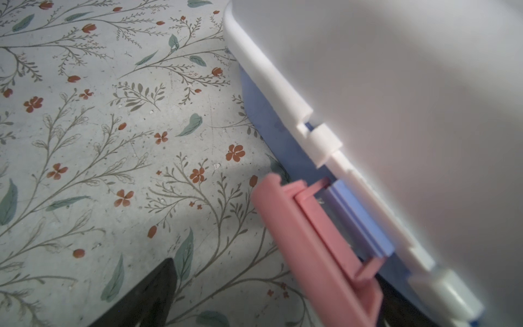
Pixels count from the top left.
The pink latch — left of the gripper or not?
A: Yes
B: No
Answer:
B
